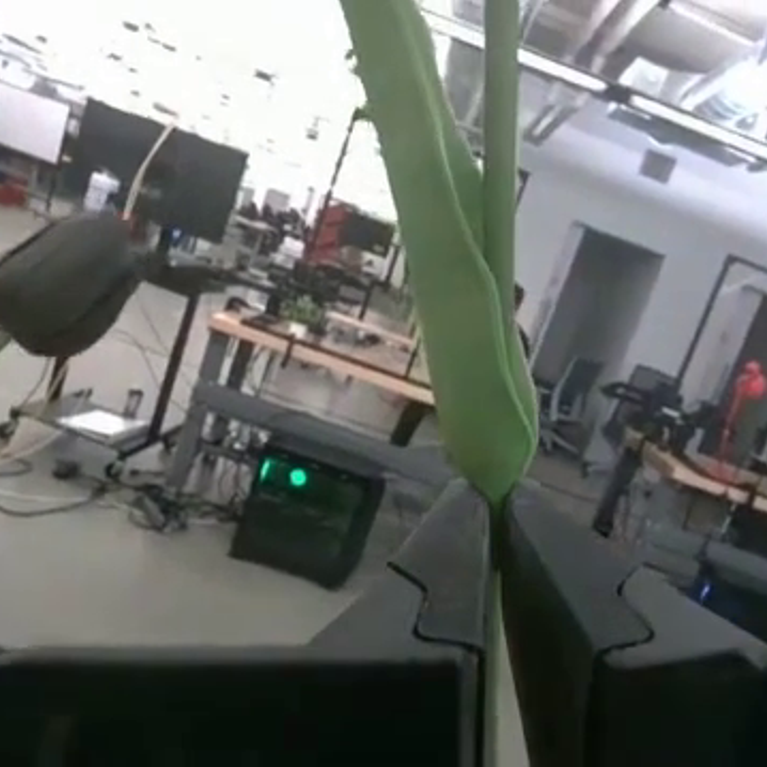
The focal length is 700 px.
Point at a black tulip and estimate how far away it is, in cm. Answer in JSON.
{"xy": [58, 287], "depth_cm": 18.6}
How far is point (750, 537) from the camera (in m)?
3.24
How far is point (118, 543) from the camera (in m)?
2.49
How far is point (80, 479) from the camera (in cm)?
283.7
